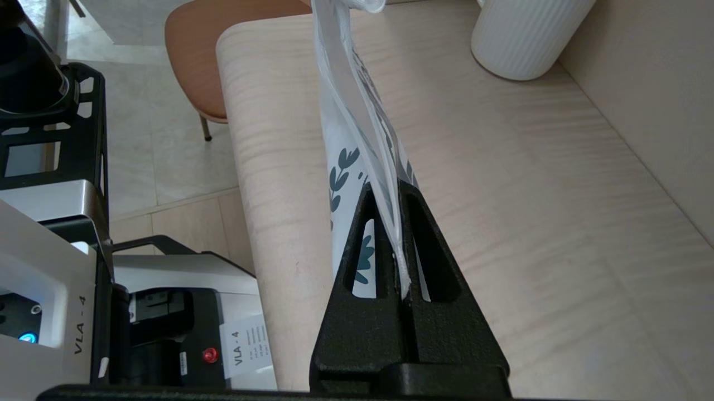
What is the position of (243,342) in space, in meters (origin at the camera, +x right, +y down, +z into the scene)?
(-0.234, 0.286, 0.718)

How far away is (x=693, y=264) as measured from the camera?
0.283 metres

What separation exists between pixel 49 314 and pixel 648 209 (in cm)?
57.1

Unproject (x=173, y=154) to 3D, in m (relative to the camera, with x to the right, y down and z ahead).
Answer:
(-0.671, -0.165, 1.289)

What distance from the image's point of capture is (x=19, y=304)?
1.281 feet

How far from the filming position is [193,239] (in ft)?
3.682

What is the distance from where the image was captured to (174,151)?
1.298m

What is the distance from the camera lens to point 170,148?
1.300m

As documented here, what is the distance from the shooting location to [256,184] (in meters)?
0.296

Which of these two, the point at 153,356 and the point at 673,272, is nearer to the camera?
the point at 673,272

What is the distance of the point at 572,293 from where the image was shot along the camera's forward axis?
25.5 cm

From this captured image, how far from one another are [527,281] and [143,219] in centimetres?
120.7

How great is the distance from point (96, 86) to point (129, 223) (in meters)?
0.718

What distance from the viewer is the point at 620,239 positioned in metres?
0.287

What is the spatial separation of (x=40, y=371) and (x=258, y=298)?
45.5 cm

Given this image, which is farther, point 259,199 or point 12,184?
point 12,184

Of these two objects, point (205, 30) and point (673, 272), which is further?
point (205, 30)

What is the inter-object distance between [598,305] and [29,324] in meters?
0.548

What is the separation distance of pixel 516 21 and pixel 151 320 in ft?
2.812

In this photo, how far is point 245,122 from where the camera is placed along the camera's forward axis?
331 millimetres

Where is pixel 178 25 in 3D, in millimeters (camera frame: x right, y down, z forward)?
(-437, -420, 860)

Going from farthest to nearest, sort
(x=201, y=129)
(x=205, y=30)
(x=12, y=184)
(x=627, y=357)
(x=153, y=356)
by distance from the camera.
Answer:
(x=201, y=129) > (x=205, y=30) > (x=153, y=356) > (x=12, y=184) > (x=627, y=357)

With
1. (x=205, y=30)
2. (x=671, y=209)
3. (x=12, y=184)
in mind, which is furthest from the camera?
(x=205, y=30)
